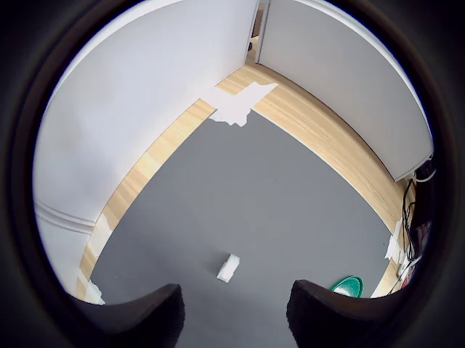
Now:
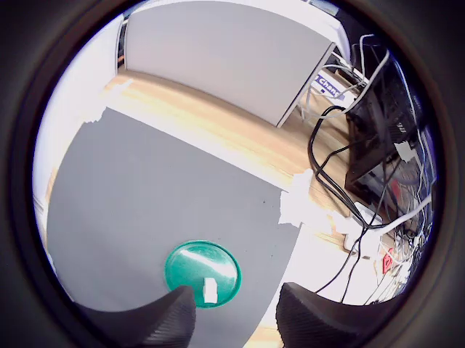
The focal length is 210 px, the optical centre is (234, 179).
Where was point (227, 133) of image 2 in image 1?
[374, 183]
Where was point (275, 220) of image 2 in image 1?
[383, 256]
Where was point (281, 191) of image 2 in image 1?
[390, 234]
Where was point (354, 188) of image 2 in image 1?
[413, 232]
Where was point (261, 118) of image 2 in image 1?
[388, 171]
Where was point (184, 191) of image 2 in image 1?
[350, 236]
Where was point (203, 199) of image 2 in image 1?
[358, 243]
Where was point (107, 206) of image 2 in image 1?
[275, 251]
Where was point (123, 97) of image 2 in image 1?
[275, 105]
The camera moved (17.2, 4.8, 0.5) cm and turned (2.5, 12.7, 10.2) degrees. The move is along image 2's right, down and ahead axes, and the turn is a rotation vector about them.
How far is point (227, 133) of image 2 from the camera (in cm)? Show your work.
In image 1: (374, 183)
Lens distortion: too large to triangulate
Depth by eye ≈ 28.2 cm
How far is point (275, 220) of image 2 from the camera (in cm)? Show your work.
In image 1: (383, 256)
Lens distortion: too large to triangulate
Depth by eye ≈ 24.8 cm
